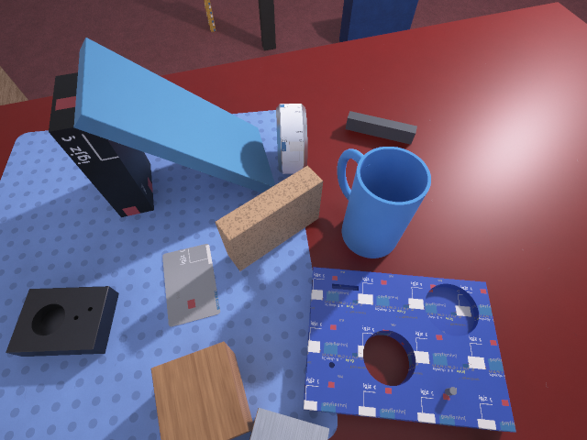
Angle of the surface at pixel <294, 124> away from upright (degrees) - 70°
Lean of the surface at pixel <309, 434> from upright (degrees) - 90°
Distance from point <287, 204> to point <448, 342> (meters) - 0.203 m
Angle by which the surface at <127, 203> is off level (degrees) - 90°
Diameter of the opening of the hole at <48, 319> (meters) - 0.031 m
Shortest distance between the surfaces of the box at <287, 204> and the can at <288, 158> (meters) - 0.028 m
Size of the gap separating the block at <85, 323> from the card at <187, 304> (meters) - 0.049 m
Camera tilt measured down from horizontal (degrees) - 59°
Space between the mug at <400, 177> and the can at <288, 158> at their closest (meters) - 0.038 m
